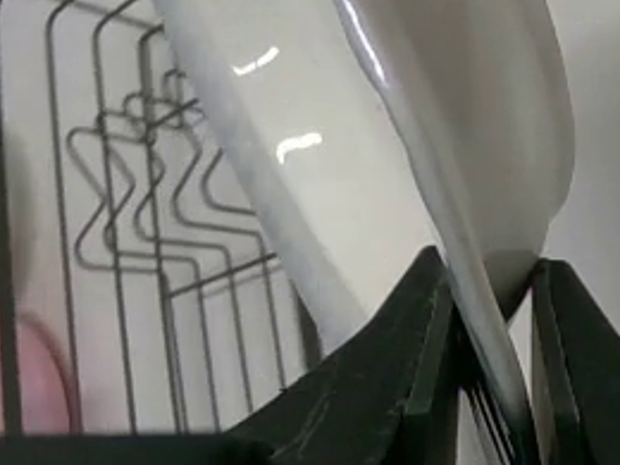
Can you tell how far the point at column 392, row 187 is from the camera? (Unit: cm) 19.9 cm
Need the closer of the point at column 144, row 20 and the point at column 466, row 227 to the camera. the point at column 466, row 227
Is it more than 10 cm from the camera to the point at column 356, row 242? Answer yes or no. yes
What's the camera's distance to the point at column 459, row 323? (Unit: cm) 11.8 cm
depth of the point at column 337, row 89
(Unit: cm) 20.5 cm
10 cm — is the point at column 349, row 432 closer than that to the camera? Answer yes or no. yes
